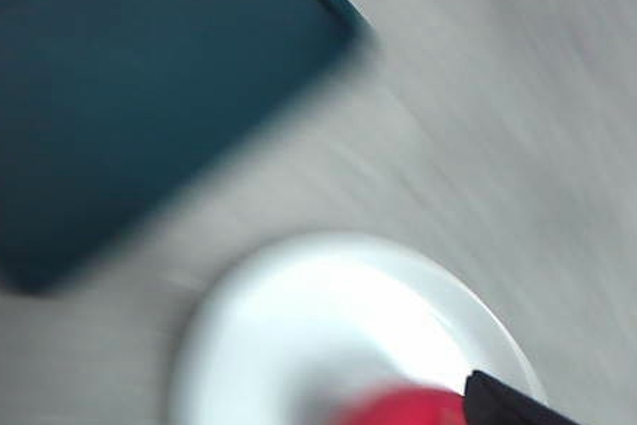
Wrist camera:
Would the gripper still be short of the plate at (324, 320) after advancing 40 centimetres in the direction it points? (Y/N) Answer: N
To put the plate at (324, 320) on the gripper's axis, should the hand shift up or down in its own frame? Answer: down
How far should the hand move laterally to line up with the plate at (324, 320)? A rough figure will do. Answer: right 0.05 metres
